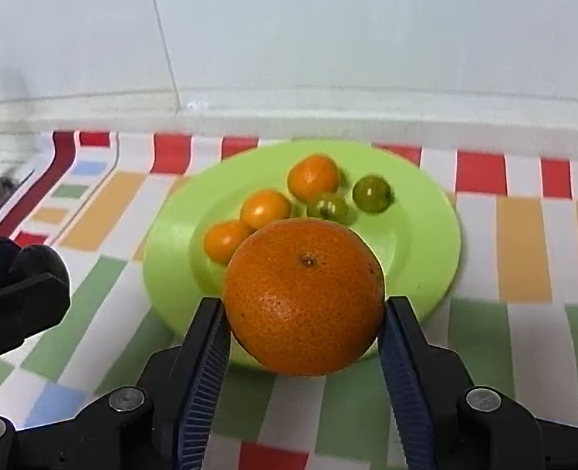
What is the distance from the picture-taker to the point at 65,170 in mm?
465

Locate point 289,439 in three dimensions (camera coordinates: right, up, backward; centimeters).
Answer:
(-0.1, -11.0, -23.8)

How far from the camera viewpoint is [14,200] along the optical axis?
1.438 ft

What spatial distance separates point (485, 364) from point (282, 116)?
0.264 m

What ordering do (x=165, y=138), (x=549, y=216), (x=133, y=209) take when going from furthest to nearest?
(x=165, y=138) > (x=133, y=209) > (x=549, y=216)

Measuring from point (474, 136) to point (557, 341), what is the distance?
18.9 centimetres

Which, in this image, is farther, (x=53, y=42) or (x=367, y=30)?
(x=53, y=42)

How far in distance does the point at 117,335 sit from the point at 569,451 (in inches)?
11.26

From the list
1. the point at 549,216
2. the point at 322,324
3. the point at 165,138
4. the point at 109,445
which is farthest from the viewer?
the point at 165,138

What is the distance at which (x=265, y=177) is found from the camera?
0.386m

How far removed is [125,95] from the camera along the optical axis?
1.458 feet

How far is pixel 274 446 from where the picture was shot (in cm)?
23.6

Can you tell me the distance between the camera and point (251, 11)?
35.7cm

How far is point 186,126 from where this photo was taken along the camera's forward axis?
0.433 m

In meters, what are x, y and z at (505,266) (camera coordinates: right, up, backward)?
(0.148, -0.024, -0.303)

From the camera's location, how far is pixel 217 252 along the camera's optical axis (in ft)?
1.057

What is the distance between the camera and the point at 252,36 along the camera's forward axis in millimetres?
373

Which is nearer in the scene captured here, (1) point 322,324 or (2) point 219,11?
(1) point 322,324

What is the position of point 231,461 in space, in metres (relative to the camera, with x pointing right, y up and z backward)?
(-0.031, -0.121, -0.232)

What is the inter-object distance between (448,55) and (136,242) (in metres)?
0.291

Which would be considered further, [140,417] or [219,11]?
[219,11]

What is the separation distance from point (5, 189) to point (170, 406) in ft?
1.609

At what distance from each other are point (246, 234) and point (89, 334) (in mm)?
131
